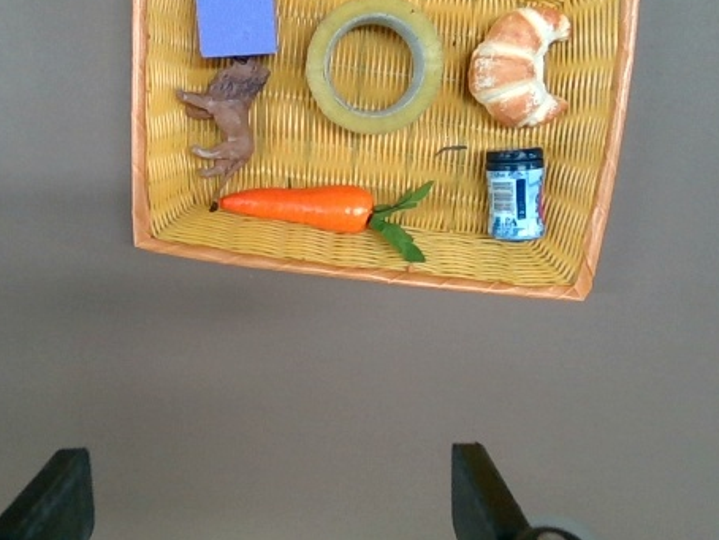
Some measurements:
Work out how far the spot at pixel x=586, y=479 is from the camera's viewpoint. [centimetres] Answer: 64.4
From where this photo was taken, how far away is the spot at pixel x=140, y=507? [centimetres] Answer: 63.5
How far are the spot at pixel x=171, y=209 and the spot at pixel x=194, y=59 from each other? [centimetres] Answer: 13.4
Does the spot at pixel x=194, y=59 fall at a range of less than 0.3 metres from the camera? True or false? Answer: false
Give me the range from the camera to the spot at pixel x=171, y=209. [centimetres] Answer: 53.0
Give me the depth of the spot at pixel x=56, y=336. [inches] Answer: 23.1
